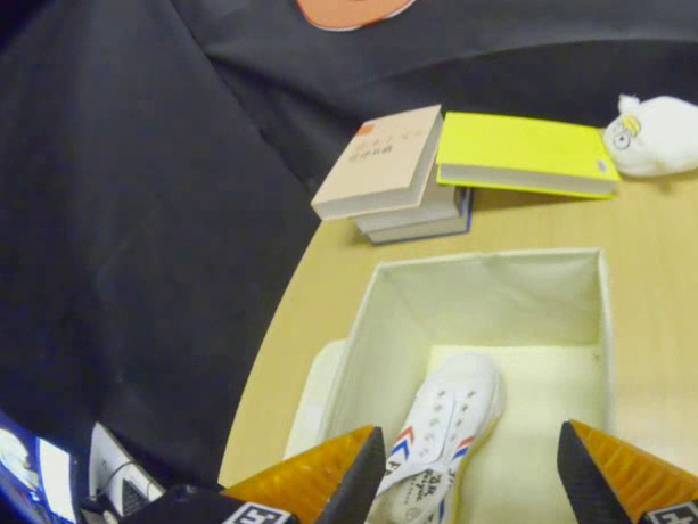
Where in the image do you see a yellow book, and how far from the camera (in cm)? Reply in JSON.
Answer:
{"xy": [527, 153], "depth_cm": 45.1}

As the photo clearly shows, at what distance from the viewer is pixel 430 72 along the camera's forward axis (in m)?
0.655

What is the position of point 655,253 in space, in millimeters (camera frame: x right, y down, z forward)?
(367, -18, 334)

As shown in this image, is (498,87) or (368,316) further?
(498,87)

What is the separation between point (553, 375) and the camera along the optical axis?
0.986 ft

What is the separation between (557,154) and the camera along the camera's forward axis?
44.4cm

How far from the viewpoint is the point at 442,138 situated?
1.629 ft

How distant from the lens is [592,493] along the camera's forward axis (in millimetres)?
72

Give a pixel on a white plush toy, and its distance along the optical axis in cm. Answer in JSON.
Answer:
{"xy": [663, 138], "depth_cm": 34.2}

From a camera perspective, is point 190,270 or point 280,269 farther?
point 280,269

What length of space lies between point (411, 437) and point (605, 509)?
232mm

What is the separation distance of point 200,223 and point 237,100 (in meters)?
0.360

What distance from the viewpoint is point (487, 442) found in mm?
291

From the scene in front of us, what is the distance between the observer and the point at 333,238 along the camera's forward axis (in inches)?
26.73

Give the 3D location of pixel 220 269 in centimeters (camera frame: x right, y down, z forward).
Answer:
(-31.2, 1.5, 83.7)

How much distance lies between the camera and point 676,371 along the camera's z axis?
0.770 feet

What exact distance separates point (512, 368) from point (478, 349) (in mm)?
47

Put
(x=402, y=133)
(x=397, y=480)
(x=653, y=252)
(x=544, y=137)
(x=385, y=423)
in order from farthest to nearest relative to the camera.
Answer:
(x=402, y=133) > (x=544, y=137) > (x=653, y=252) > (x=385, y=423) > (x=397, y=480)

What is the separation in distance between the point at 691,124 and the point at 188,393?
1.125 metres
